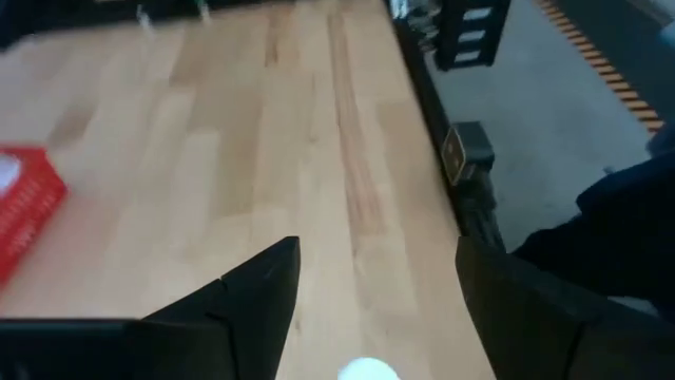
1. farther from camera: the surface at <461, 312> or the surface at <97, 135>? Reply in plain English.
The surface at <97, 135> is further away.
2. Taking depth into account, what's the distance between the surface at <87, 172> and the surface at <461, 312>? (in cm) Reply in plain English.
My estimate is 43.6 cm.
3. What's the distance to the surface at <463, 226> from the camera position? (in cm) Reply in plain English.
That's 31.4 cm.
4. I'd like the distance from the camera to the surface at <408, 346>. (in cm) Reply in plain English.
Roughly 26.4 cm from the viewpoint.
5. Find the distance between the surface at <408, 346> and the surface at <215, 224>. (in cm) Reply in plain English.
Around 21.4 cm, point to point.
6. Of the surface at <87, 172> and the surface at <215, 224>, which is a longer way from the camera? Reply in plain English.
The surface at <87, 172>.
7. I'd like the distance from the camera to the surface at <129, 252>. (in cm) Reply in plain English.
Somewhere near 33.2 cm.
